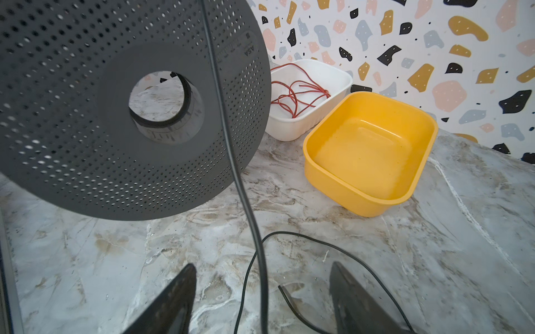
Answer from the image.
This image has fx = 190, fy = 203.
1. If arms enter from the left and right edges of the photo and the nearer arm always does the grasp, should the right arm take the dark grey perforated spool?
No
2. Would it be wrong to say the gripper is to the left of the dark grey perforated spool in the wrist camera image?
Yes
